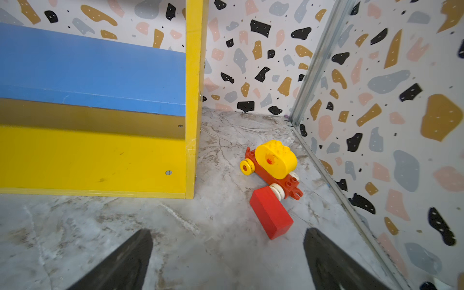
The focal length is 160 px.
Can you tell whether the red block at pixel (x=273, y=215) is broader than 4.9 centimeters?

Nope

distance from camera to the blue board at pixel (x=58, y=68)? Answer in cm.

17.2

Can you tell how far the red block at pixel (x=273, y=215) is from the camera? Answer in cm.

21.4

